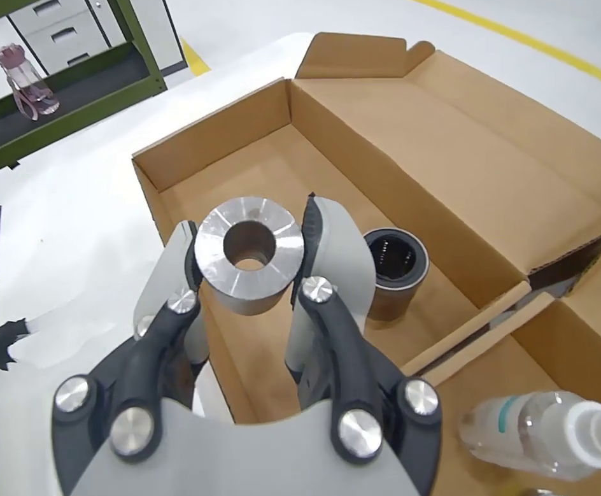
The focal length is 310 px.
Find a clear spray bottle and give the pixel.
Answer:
[551,435]

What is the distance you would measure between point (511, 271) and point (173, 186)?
356mm

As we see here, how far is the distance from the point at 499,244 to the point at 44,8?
189.0 centimetres

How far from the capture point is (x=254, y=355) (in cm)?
26.9

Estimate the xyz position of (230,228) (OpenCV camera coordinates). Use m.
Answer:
(-0.026, -0.007, 0.105)

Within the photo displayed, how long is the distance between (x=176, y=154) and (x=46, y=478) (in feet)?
1.109

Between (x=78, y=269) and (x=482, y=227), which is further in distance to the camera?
(x=78, y=269)

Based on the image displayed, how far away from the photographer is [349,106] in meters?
0.328

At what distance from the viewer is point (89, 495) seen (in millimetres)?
47

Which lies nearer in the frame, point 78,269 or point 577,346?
point 577,346

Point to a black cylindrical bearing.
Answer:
(393, 273)

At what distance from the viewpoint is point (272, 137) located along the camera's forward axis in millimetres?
393

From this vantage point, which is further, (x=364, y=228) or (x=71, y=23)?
(x=71, y=23)

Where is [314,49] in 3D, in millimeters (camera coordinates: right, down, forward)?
(16, -232, 338)

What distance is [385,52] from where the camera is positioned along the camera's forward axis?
399mm

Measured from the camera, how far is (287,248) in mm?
107

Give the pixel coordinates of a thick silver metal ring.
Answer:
(248, 263)

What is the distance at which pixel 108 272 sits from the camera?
0.326 metres

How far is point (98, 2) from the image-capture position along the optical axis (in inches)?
45.83

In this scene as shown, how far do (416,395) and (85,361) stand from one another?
0.309m
